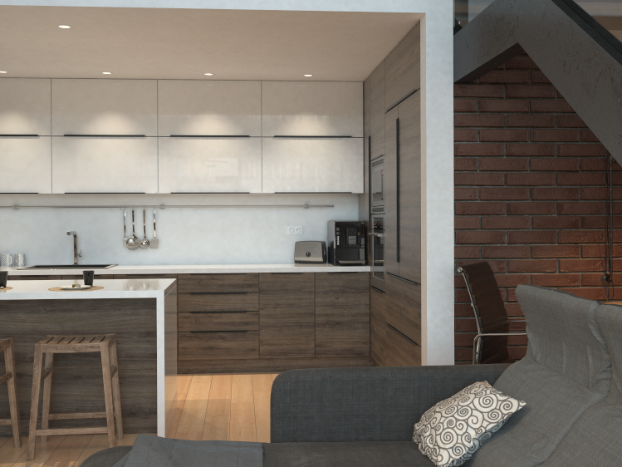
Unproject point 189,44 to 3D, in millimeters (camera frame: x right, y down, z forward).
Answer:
(-806, -1255, 4862)

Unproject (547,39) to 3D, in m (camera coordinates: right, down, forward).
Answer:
(0.93, -0.76, 2.90)

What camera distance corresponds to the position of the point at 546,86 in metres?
4.23

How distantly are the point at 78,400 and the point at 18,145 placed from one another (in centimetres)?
263

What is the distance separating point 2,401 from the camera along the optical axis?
13.7 feet

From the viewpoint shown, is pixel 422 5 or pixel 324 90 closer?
pixel 422 5

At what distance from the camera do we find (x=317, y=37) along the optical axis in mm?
4710

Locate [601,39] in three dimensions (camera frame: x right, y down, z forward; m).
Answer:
(1.00, -0.67, 2.54)

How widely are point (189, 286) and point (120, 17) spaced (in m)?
2.36

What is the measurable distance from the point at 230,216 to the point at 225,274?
0.75 metres

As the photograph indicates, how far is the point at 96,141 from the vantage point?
6.02 metres

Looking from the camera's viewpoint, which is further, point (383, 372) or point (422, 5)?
point (422, 5)

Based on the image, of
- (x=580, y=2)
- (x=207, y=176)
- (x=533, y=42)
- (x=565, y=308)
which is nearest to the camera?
(x=565, y=308)

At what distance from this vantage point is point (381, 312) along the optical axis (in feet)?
18.1

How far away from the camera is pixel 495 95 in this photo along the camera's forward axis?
13.8ft

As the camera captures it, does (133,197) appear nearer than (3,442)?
No

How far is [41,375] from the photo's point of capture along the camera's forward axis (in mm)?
3806

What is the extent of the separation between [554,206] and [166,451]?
8.95 feet

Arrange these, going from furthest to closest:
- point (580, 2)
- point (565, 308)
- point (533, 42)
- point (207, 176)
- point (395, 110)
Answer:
point (207, 176) → point (395, 110) → point (533, 42) → point (580, 2) → point (565, 308)

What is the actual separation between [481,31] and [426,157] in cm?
78

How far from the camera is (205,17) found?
4.22m

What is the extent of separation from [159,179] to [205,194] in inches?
15.7

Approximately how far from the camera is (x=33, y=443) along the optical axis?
3.79 metres
